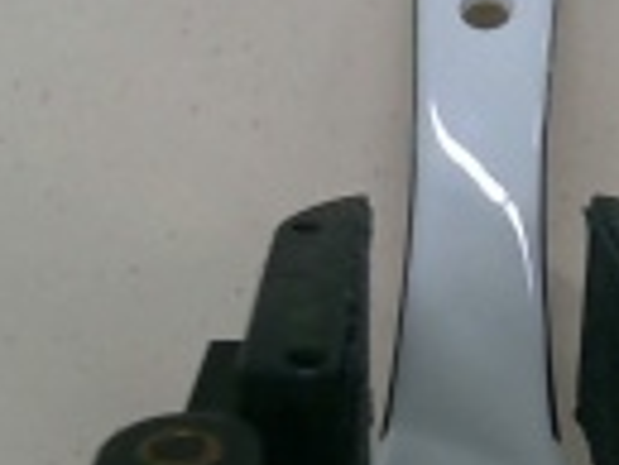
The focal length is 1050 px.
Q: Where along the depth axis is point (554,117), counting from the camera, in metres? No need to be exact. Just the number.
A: 0.12
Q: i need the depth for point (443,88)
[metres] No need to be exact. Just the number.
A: 0.11
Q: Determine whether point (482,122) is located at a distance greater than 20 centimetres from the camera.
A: no
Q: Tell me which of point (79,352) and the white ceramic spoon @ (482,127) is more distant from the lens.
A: point (79,352)
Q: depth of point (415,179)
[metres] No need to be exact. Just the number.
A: 0.11
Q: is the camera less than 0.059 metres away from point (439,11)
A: no
